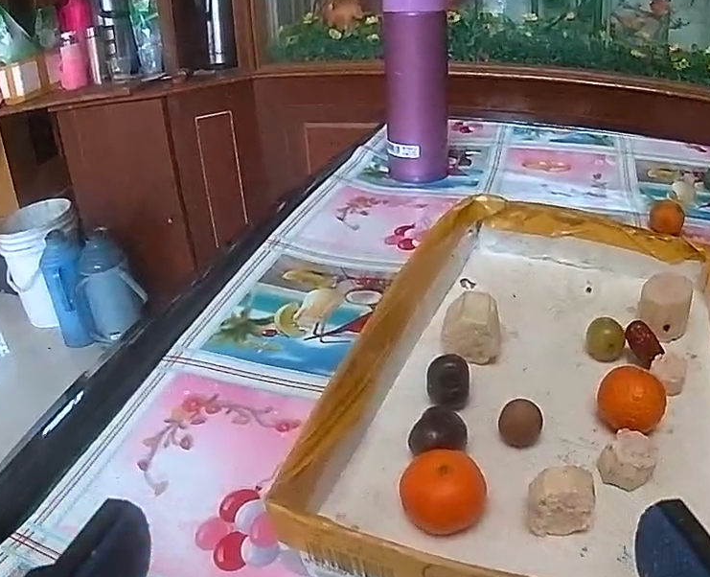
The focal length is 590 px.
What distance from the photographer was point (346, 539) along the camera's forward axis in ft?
0.600

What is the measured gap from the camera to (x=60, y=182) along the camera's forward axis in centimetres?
200.8

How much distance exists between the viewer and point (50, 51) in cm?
164.0

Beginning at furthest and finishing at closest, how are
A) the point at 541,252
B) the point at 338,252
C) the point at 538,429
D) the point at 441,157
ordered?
the point at 441,157
the point at 338,252
the point at 541,252
the point at 538,429

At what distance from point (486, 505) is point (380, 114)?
1334 mm

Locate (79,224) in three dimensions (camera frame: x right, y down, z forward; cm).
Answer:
(-88.4, -21.5, 173.6)

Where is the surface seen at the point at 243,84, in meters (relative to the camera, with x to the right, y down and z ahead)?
(-0.301, -0.549, 1.501)

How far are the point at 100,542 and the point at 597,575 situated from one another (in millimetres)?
193

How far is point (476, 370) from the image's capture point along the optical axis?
1.049ft

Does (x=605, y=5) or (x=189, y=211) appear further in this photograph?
(x=189, y=211)

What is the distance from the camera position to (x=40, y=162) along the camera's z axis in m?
1.943

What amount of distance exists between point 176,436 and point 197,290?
144mm

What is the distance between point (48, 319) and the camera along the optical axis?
177.7 centimetres

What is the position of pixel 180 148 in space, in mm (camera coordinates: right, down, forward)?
(-471, -382, 1515)

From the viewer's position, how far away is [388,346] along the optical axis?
0.304 meters

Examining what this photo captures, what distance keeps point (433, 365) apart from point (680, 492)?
0.137m

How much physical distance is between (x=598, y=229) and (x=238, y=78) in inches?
51.43

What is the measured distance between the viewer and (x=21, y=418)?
148.0cm

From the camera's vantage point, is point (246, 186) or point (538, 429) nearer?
point (538, 429)

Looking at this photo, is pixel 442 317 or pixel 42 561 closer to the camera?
pixel 42 561

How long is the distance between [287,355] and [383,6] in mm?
362

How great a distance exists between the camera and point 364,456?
26.8 cm

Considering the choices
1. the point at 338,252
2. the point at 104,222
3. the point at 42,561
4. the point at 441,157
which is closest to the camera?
the point at 42,561
